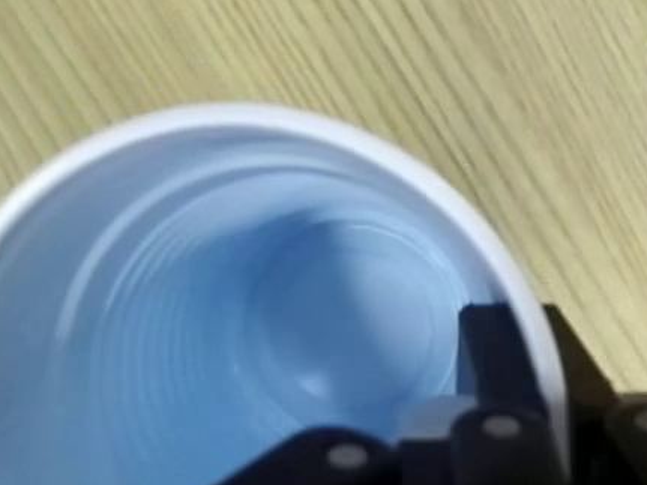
<question>Please give distance of the blue cup at pixel (x=246, y=331) from the surface at (x=77, y=302). (Unit: cm) Number only.</question>
<answer>6.6</answer>
<question>distance from camera to the blue cup at pixel (x=246, y=331)? (Unit: cm) Number only.</question>
<answer>25.3</answer>
<question>How far off is the surface at (x=9, y=461) from the surface at (x=285, y=50)? (Unit: cm) Number only.</question>
<answer>14.5</answer>
<question>The surface at (x=87, y=367) and the surface at (x=425, y=156): how much farther off is the second one? (Unit: cm) Number only.</question>
<answer>8.8</answer>
<question>Could you check if the surface at (x=285, y=50) is closer to the camera than 38 centimetres?</question>
<answer>yes</answer>
<question>hey which is further back, the surface at (x=412, y=38) or the surface at (x=96, y=340)</question>
<answer>surface at (x=412, y=38)</answer>
<question>Depth of the surface at (x=9, y=461) from the viewer? (Unit: cm) Number only.</question>
<answer>17.8</answer>
<question>How far away from the viewer does the surface at (x=77, y=302) sit? (Unit: cm) Number only.</question>
<answer>19.3</answer>
